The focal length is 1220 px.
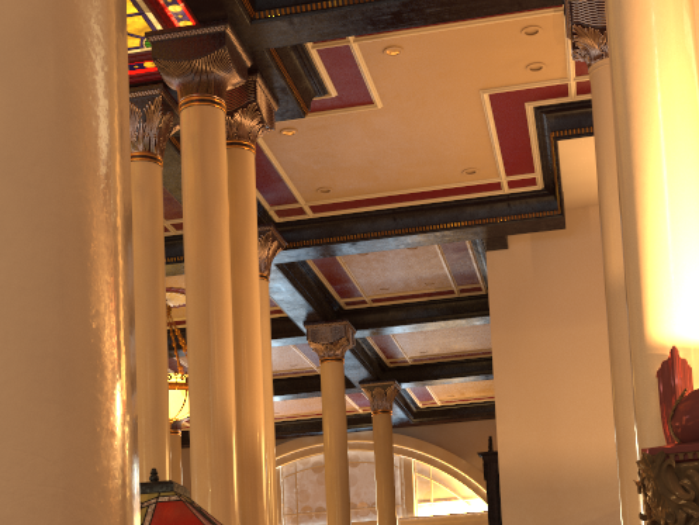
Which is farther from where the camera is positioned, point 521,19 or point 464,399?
point 464,399

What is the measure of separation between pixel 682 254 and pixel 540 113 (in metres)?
7.70

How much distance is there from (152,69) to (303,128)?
1847mm

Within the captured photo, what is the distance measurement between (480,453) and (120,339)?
46.5 ft

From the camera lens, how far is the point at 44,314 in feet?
2.09

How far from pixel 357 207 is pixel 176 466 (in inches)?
366

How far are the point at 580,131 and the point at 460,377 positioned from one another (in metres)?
10.1

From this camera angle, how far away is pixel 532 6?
32.7 feet

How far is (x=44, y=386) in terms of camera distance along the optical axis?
24.6 inches

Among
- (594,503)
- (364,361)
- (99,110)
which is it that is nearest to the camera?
(99,110)

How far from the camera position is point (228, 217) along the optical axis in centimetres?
985

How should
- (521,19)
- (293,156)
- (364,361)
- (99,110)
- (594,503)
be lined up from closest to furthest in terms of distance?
(99,110) < (521,19) < (293,156) < (594,503) < (364,361)

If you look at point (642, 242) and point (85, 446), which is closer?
point (85, 446)

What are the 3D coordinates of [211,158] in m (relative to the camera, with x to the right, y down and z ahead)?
(-1.08, -0.77, 9.83)

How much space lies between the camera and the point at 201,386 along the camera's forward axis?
926 cm

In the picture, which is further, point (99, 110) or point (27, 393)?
point (99, 110)

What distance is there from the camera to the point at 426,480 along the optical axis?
25.8 metres

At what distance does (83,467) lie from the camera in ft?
2.10

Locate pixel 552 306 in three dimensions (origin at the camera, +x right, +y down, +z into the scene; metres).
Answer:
(2.45, 0.53, 15.00)

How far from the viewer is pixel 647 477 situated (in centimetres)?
287

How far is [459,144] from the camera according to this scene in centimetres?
1309

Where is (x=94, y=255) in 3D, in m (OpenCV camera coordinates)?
(-0.14, 0.00, 0.69)

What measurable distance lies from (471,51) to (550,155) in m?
2.37
